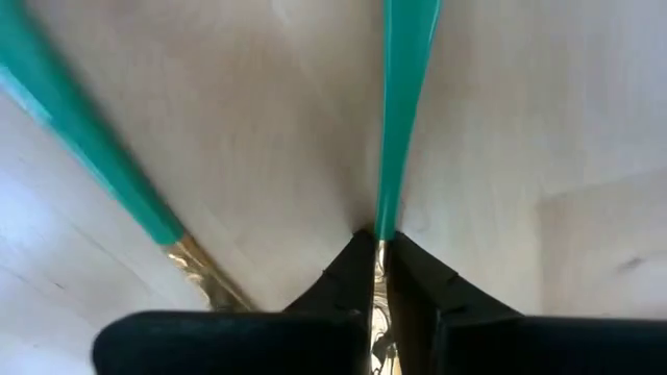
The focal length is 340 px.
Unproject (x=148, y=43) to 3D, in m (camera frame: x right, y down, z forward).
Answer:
(-0.042, -0.033, 0.075)

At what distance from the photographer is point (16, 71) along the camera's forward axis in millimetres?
80

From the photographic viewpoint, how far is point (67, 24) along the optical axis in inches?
2.88

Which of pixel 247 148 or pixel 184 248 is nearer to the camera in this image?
pixel 247 148

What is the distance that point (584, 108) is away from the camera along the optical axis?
0.08 metres

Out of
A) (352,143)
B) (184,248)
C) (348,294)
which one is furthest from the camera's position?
(184,248)

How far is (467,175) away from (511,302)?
0.07 m

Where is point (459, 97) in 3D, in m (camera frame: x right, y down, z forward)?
(0.029, -0.022, 0.081)

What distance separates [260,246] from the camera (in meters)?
0.11

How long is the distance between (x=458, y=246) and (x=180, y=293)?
0.10m

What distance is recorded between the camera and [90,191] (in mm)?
102

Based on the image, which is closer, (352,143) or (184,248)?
(352,143)

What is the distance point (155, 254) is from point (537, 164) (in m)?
0.12

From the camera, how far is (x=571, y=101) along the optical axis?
0.263 feet

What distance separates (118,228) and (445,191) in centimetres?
10.6

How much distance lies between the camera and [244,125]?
87mm

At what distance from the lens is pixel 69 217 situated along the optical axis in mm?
108

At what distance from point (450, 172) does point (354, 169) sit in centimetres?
2.7

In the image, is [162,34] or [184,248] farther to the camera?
[184,248]

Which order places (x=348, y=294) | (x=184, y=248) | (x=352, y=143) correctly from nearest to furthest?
1. (x=348, y=294)
2. (x=352, y=143)
3. (x=184, y=248)

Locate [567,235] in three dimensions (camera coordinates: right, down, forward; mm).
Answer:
(74, 14, 107)

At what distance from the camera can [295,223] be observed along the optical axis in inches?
4.21

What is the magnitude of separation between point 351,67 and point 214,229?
2.67 inches
